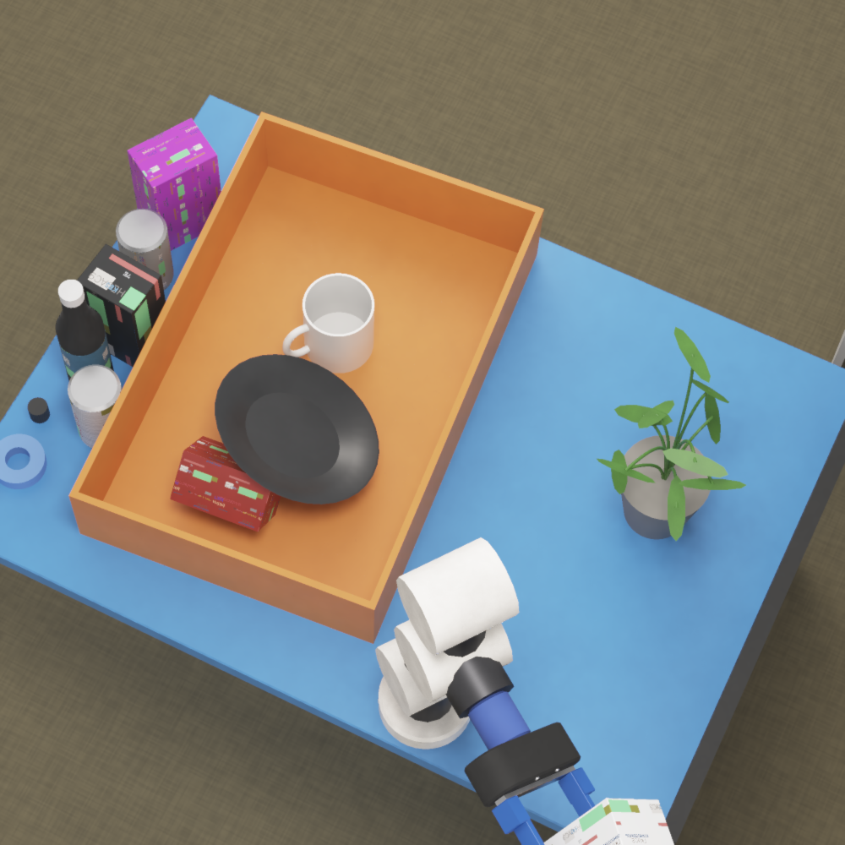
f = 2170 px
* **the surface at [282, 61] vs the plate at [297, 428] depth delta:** 1.07 m
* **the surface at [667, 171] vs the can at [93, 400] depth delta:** 1.06 m
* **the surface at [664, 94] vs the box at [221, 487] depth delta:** 1.13 m
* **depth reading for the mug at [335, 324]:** 2.89 m
